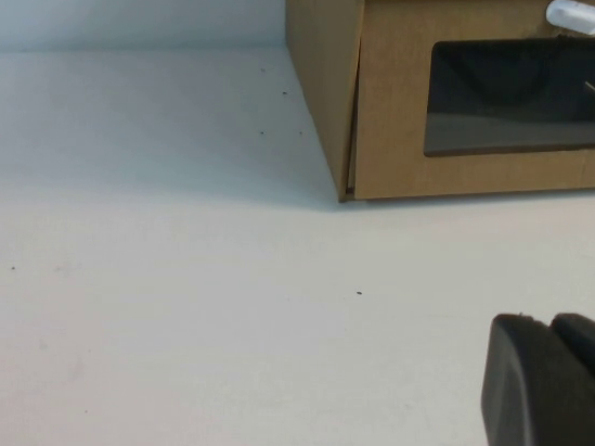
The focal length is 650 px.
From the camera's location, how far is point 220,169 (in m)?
0.522

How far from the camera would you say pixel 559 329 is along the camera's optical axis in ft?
0.362

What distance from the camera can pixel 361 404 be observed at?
1.098 ft

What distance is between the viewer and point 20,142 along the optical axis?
21.68 inches

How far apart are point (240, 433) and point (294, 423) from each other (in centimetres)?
2.7

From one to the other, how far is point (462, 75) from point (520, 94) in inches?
1.79

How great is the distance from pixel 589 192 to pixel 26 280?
1.336ft

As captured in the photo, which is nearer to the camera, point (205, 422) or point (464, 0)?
point (205, 422)

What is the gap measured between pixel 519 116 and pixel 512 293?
0.423ft

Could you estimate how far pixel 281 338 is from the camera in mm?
372

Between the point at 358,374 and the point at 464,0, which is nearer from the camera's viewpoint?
the point at 358,374

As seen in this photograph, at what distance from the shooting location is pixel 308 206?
0.483 metres

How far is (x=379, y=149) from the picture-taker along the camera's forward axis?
458mm

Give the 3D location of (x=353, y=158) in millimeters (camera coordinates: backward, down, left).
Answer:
(-466, -45, -40)

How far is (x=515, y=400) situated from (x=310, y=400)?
246 millimetres

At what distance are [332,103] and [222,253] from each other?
0.481 feet

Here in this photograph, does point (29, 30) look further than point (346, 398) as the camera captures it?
Yes

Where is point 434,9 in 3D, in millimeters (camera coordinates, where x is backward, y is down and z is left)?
(-407, -131, -84)

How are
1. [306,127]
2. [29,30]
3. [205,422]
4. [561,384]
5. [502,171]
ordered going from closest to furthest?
[561,384] < [205,422] < [502,171] < [306,127] < [29,30]

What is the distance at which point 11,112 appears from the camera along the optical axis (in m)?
0.597

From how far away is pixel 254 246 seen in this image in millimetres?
441

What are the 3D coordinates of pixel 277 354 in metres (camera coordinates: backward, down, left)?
(-0.361, 0.072, 0.011)

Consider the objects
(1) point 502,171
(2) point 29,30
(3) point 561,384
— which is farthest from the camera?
(2) point 29,30
